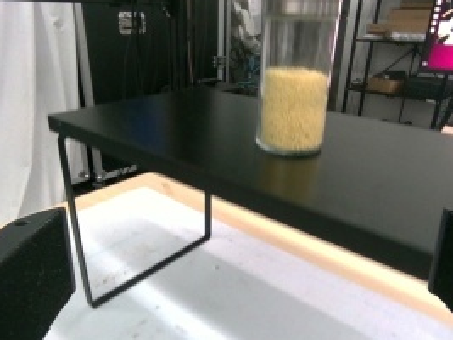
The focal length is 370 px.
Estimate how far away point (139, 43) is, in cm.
198.9
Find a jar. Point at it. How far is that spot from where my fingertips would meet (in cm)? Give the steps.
Where the fingertips would meet: pixel (246, 219), depth ≈ 11.2 cm
Jar: pixel (301, 16), depth ≈ 21.1 cm
Ahead = object depth - fingertip depth = 21.1 - 11.2 = 9.9 cm
Right of the fingertips ≈ 3.9 cm
Down from the fingertips ≈ -11.1 cm
Total distance = √(ahead² + right² + down²) = √(9.9² + 3.9² + (-11.1)²) = 15.4 cm
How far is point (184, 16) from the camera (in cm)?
128.0
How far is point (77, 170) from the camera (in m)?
1.975
